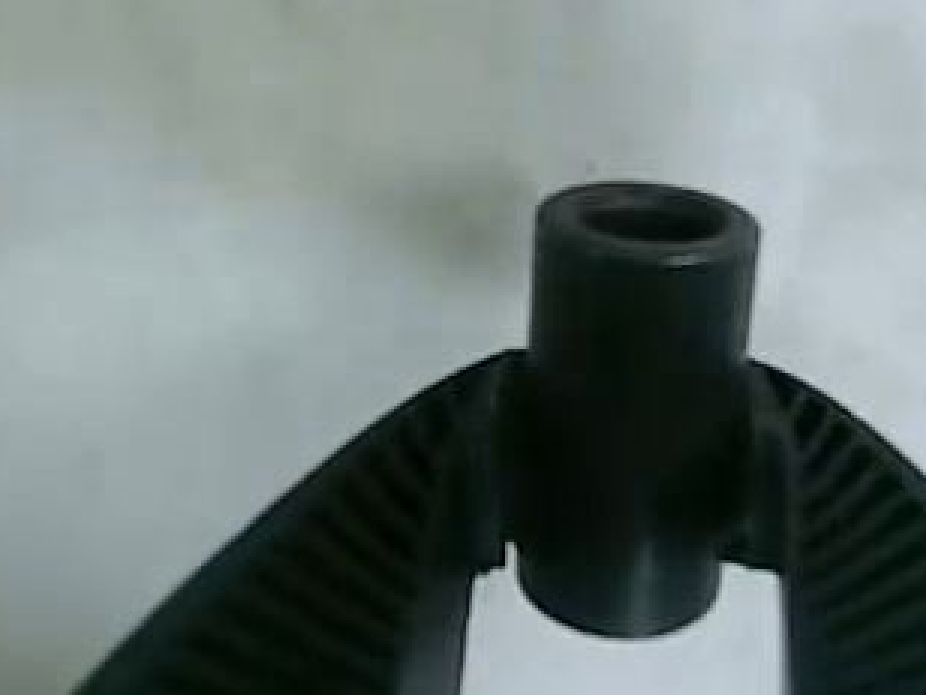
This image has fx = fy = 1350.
the black sleeve at <641, 380> longest visible dimension: 1.6 inches.
depth reading for the black sleeve at <641, 380>: 4.5 inches.
the black sleeve at <641, 380> - width: 0.8 inches.
